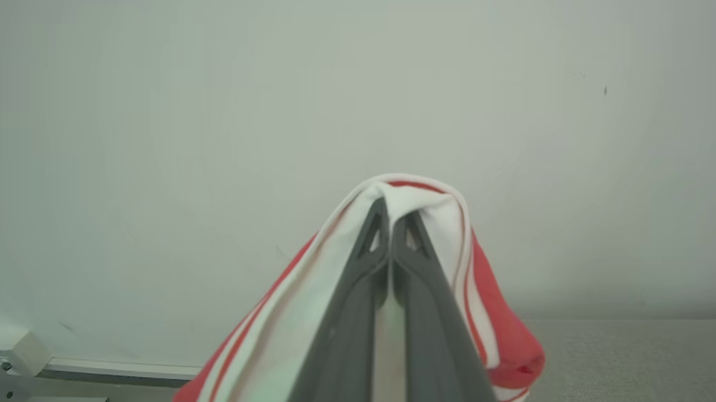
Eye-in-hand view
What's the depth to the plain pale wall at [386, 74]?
14.8 in

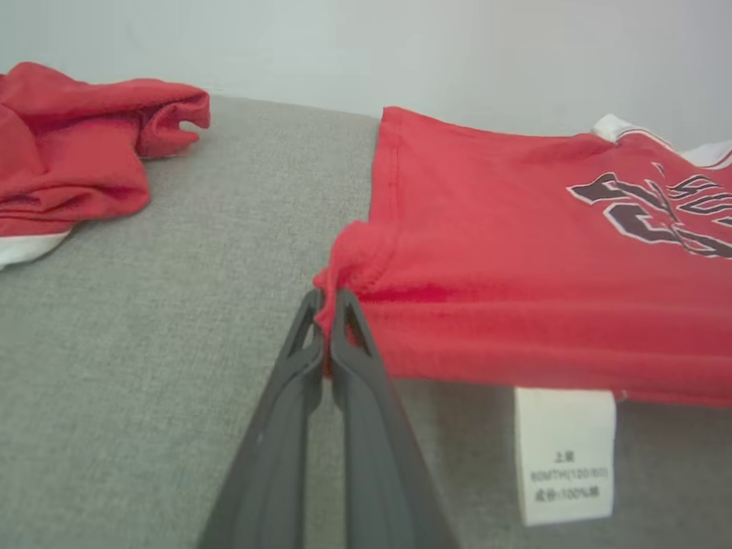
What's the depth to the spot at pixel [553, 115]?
21.7 in

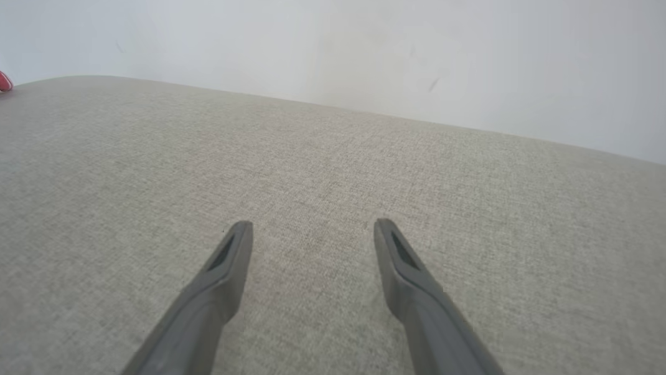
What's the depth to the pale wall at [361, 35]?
16.7 in

